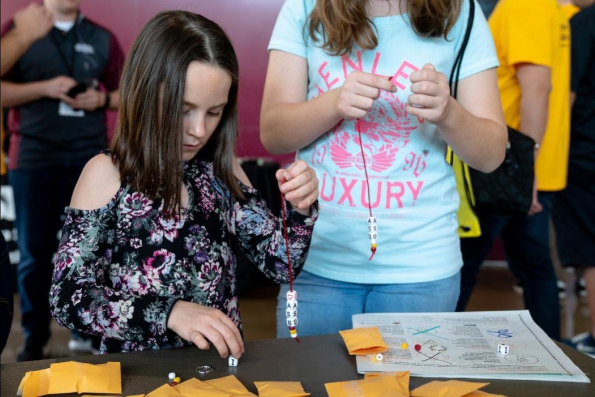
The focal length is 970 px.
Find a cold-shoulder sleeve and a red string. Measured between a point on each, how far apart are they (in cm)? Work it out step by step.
Cold-shoulder sleeve: at (95, 286), depth ≈ 122.4 cm
Red string: at (286, 244), depth ≈ 130.7 cm
Offset across the image ≈ 24.4 cm
Depth offset = 130.7 - 122.4 = 8.3 cm
Straight-line distance = sqrt(offset across the image^2 + depth offset^2) = sqrt(24.4^2 + 8.3^2) = 25.8 cm
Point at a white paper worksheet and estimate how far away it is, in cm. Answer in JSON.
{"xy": [469, 346], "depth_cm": 122.9}
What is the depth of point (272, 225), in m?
1.38
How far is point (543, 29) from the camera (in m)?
1.91
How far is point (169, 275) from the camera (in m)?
1.29
